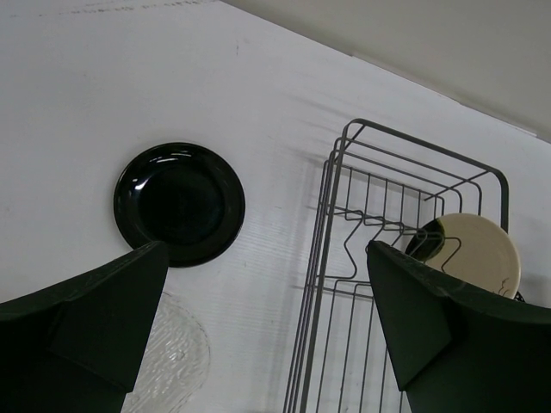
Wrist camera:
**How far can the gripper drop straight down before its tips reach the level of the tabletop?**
27.7cm

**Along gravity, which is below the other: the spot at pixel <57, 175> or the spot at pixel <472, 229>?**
the spot at pixel <57, 175>

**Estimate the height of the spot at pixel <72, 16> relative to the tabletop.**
0.0cm

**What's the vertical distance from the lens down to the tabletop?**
42.1cm

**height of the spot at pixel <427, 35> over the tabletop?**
8.1cm

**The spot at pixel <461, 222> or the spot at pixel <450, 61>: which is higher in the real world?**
the spot at pixel <461, 222>

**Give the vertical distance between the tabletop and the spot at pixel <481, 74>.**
6.0cm

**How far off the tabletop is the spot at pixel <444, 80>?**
1.8cm

